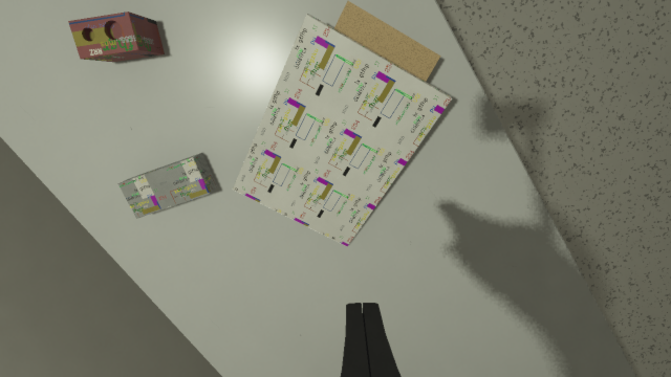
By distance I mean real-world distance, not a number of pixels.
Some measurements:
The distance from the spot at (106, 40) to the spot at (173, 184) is 6.2 inches.
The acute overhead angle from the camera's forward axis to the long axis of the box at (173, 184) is 68°.
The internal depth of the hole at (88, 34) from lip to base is 0.4 inches.
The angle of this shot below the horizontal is 73°.
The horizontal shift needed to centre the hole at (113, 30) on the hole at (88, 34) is 1.0 inches.
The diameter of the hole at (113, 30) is 0.7 inches.
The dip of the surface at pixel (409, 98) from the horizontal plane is 14°.
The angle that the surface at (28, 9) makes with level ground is 0°.
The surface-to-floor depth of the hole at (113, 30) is 0.4 inches.
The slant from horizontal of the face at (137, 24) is 90°.
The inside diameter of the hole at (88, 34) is 0.5 inches.
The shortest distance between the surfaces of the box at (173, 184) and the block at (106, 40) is 4.5 inches.
